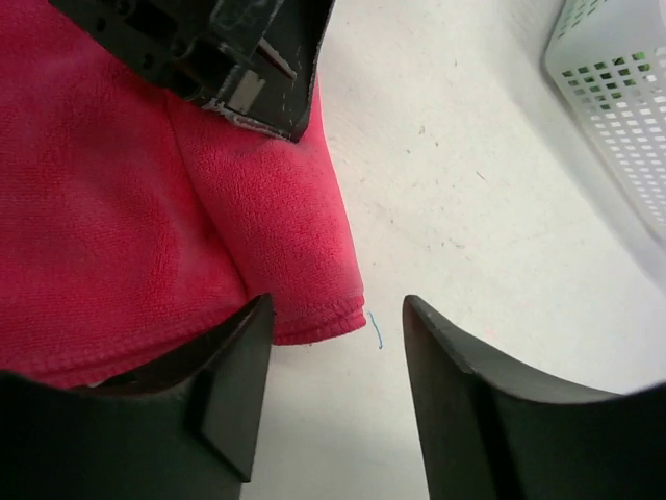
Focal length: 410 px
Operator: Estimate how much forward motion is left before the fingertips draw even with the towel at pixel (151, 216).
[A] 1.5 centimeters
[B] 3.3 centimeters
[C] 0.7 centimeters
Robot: B
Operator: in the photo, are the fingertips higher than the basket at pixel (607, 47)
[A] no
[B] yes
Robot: A
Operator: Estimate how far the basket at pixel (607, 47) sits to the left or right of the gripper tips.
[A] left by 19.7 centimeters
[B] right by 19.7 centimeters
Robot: B
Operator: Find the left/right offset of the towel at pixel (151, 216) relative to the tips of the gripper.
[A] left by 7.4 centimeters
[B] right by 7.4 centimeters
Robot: A
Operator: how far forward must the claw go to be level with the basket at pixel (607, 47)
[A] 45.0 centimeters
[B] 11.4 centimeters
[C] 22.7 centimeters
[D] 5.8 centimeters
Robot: C
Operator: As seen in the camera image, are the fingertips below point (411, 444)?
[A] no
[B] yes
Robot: A
